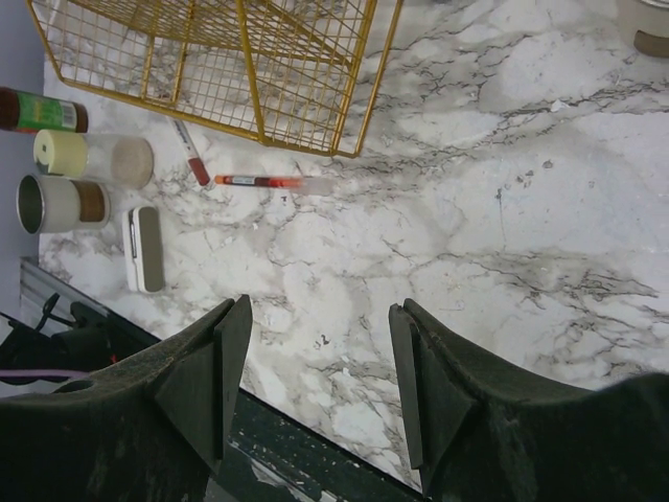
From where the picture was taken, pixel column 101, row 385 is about 73 millimeters away.
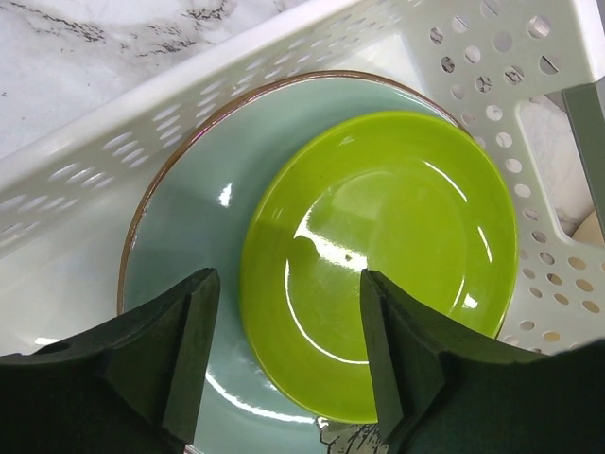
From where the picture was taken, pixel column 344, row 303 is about 183 millimeters away.
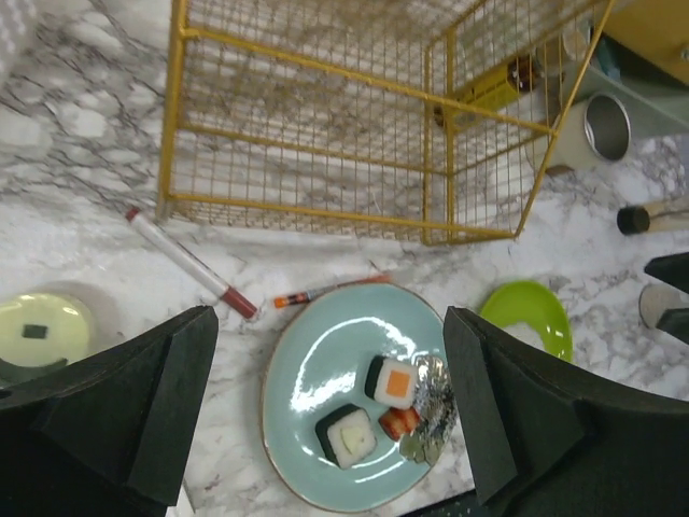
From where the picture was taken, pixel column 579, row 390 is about 74 millimeters away.
